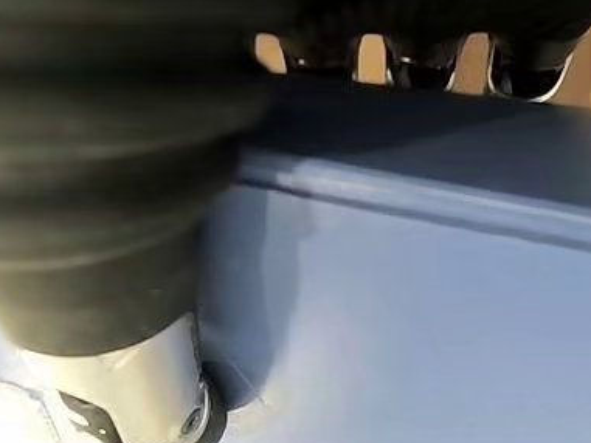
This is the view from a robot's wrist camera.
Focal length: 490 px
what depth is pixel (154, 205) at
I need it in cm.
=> Around 7.3 cm
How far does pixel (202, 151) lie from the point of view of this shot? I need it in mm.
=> Around 74 mm
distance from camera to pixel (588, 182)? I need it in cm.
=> Around 7.9 cm
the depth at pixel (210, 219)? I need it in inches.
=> Around 3.7 in
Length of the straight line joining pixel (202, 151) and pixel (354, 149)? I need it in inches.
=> Around 1.0 in
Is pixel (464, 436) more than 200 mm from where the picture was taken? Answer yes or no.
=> No
